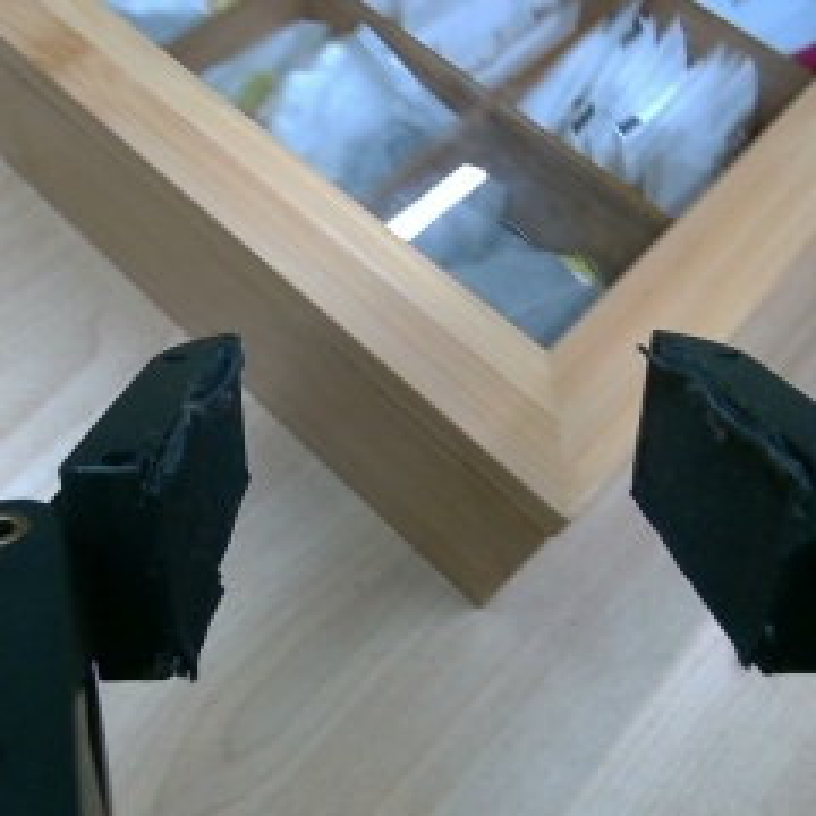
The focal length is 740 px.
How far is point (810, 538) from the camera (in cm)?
7.5
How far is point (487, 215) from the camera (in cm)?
20.2
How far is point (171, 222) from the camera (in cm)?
17.4
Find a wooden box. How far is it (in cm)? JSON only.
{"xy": [470, 423], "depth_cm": 13.7}
